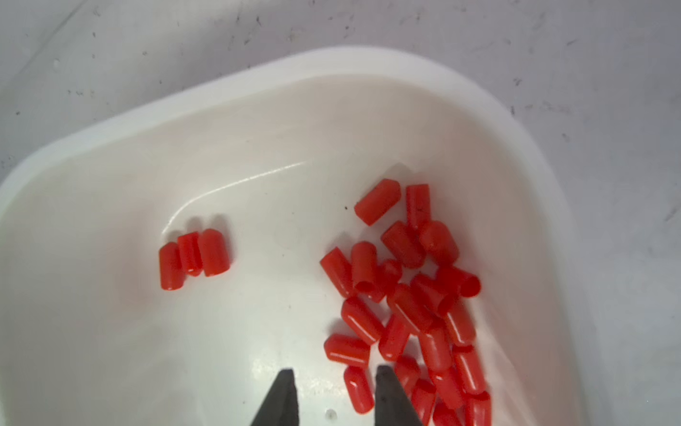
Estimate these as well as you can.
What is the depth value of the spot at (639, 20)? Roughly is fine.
Approx. 12 centimeters
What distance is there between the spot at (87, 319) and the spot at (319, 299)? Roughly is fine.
Approx. 9 centimeters
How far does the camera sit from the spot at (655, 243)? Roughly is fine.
Approx. 13 centimeters
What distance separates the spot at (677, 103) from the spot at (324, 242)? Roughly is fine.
Approx. 14 centimeters
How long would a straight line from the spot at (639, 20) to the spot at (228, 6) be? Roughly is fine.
Approx. 16 centimeters
